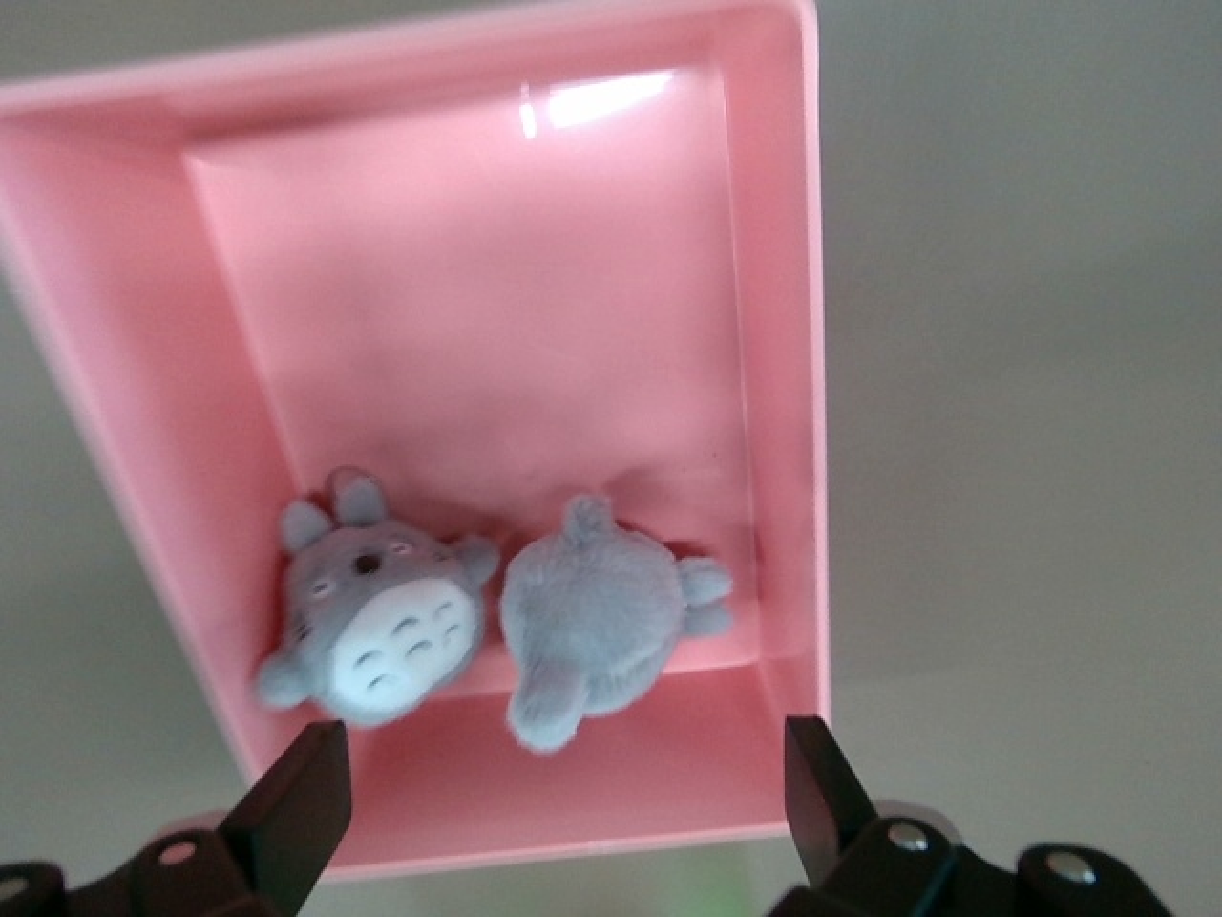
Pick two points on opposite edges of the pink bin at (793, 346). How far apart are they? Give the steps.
Actual size ~ 24.6 cm
Edges: (106, 478), (824, 401)
Size in pixels = sqrt((824 - 106)**2 + (478 - 401)**2) = 722 px
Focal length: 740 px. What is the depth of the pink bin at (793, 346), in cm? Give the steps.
Distance = focal length * actual size / size in pixels = 740 * 24.6 / 722 = 25.2 cm
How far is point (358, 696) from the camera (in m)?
0.32
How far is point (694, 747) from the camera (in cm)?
36.8
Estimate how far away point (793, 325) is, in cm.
25.5
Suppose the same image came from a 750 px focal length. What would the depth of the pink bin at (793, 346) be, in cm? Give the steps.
Distance = focal length * actual size / size in pixels = 750 * 24.6 / 722 = 25.6 cm
